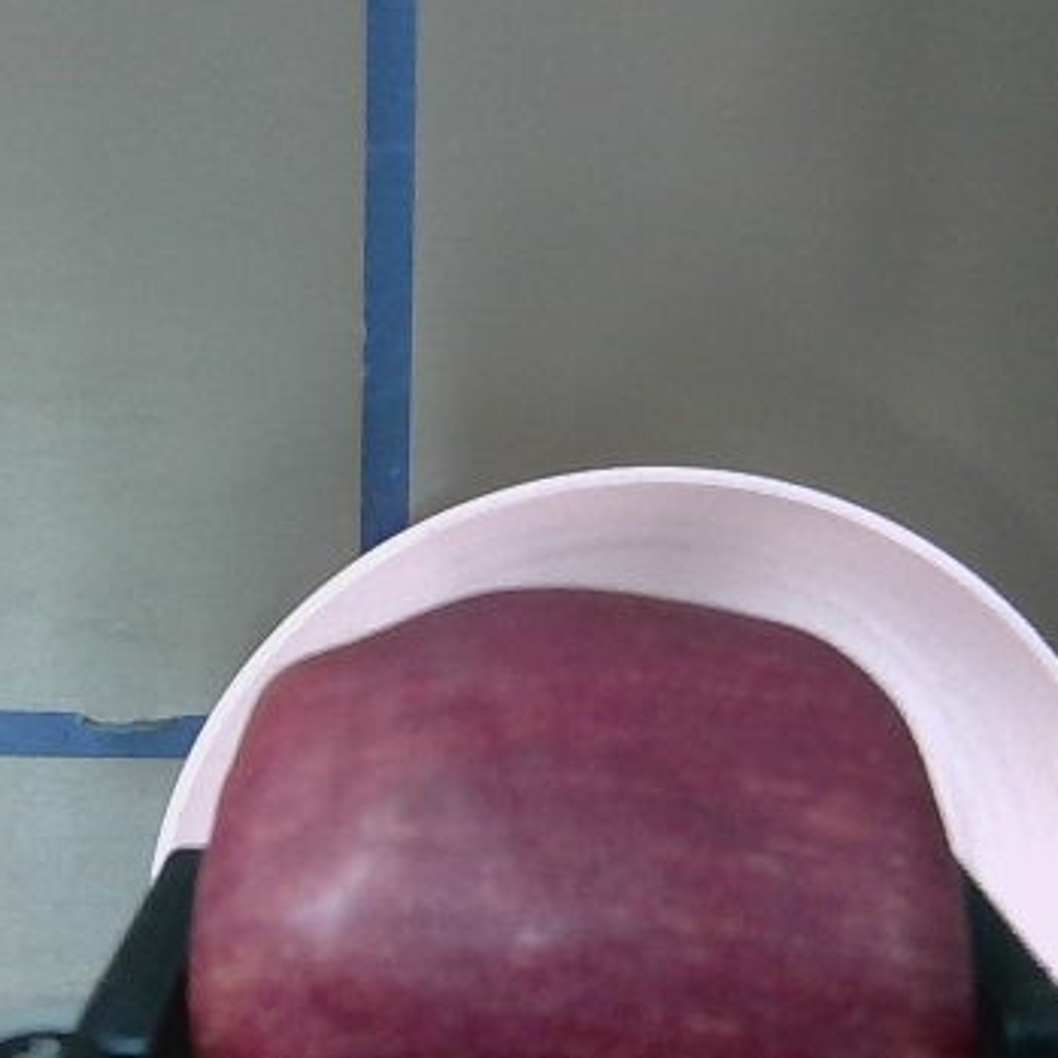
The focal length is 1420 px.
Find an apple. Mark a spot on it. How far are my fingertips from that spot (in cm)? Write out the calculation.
Where the fingertips would meet: pixel (551, 908), depth ≈ 15.9 cm
Apple: pixel (583, 947), depth ≈ 11.6 cm
Ahead = object depth − fingertip depth = 11.6 − 15.9 = -4.3 cm
Right of the fingertips ≈ 0.0 cm
Down from the fingertips ≈ -0.7 cm
Distance = √(ahead² + right² + down²) = √((-4.3)² + 0.0² + (-0.7)²) = 4.4 cm
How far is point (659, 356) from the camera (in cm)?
28.7
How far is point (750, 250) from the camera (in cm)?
28.3
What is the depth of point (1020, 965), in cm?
12.3
